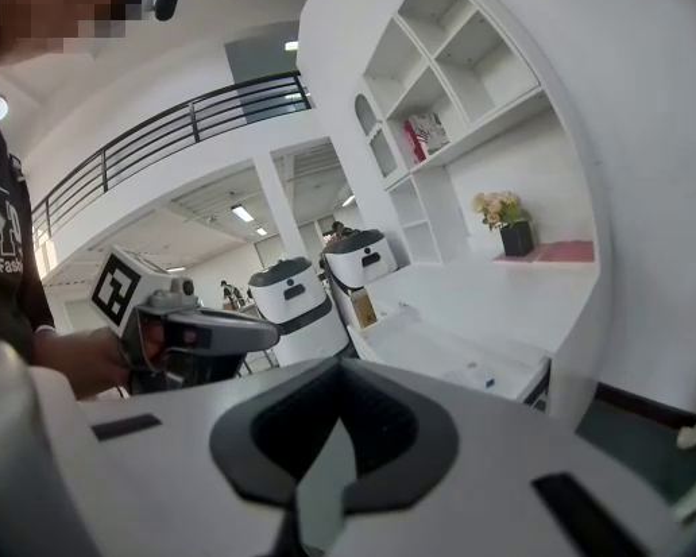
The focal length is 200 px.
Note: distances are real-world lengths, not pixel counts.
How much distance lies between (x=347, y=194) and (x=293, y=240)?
9.835 feet

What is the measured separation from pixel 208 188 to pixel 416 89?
3099 mm

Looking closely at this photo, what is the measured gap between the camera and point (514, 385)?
1.191 feet

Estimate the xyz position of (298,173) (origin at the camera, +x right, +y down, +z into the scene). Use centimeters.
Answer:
(-87.4, -184.5, 326.0)

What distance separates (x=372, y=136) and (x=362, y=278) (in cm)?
101.9

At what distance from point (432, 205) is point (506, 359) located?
2.633 ft

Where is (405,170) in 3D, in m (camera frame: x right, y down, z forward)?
(0.299, -0.555, 0.948)

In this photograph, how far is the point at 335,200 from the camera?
4.856m

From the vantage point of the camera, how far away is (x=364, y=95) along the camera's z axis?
35.08 inches

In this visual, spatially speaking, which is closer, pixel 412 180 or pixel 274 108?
pixel 412 180

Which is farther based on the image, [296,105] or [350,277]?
[296,105]

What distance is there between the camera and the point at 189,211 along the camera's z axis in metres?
2.860

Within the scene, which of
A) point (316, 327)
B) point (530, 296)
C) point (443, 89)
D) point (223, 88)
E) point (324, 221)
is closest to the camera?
point (530, 296)

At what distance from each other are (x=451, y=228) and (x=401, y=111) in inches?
26.63

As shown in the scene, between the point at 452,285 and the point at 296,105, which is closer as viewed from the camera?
the point at 452,285

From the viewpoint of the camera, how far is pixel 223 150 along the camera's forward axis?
1.880 m

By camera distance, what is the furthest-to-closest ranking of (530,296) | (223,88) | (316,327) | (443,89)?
(223,88) > (316,327) > (443,89) > (530,296)

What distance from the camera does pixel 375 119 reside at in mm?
1030

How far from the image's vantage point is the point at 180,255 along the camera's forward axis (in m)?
4.645

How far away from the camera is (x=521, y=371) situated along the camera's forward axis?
1.255ft

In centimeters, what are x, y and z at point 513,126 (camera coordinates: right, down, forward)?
(66.0, -58.6, 54.3)

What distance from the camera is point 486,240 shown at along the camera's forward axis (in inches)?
36.92

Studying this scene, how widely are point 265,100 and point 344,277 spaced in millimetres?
2710
